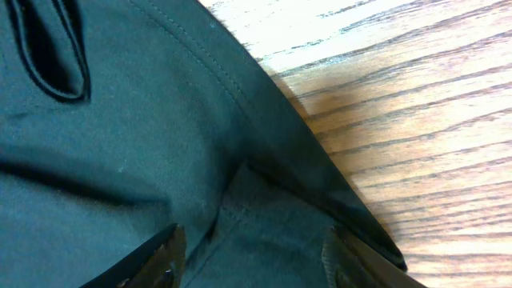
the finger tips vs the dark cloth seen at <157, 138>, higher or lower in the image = lower
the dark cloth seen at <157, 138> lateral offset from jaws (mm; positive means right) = -49
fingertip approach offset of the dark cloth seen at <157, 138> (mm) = 47
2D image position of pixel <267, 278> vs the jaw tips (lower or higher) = lower
